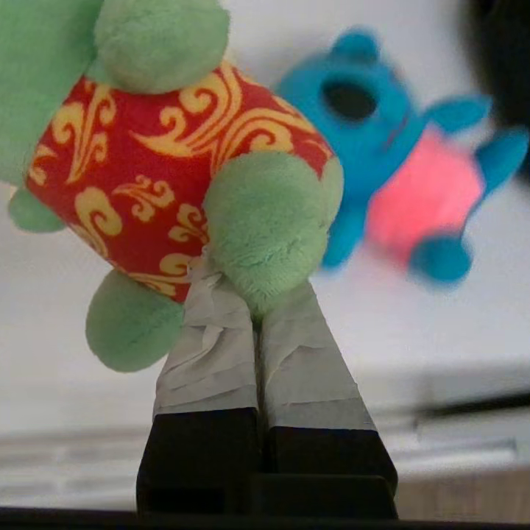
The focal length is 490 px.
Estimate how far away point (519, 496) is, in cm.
85.0
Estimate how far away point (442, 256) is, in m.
0.30
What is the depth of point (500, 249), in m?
0.37
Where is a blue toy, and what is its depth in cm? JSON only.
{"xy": [419, 182], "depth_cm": 30.2}
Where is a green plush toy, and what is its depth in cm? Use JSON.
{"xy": [79, 96], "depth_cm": 11.9}
